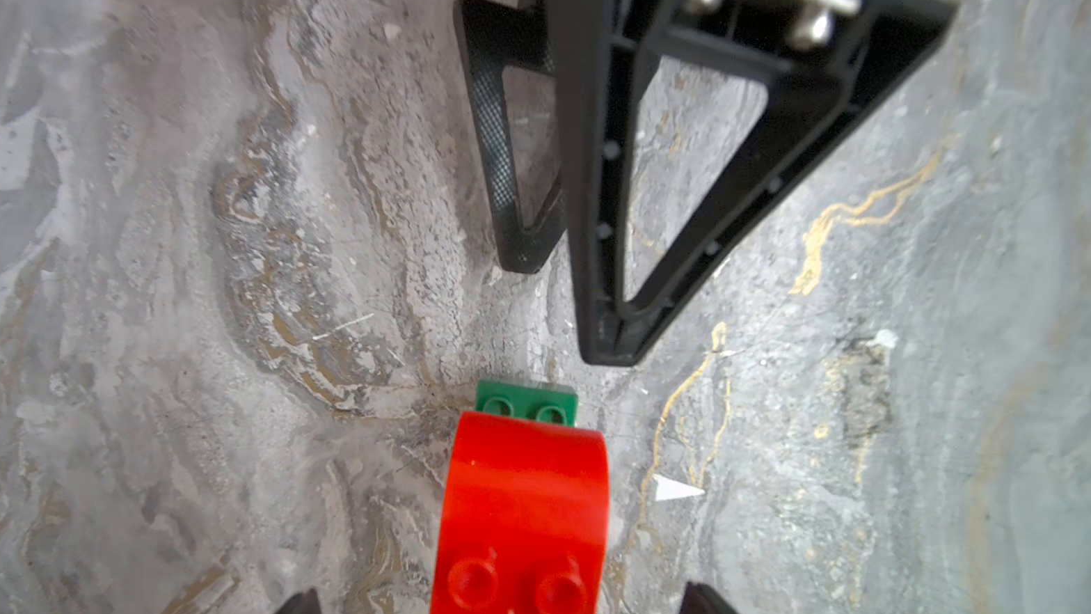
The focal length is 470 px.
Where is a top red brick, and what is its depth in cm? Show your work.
Pixel: (524, 494)
Opposite edges: (437, 549), (602, 575)
Size in pixels = √((602 − 437)² + (575 − 549)²) = 167 px
Real size ≈ 3.2 cm
Depth = focal length × real size / size in pixels = 470 × 3.2 / 167 = 9.0 cm
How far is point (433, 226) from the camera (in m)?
0.182
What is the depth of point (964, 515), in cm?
17.7
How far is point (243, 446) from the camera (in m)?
0.191
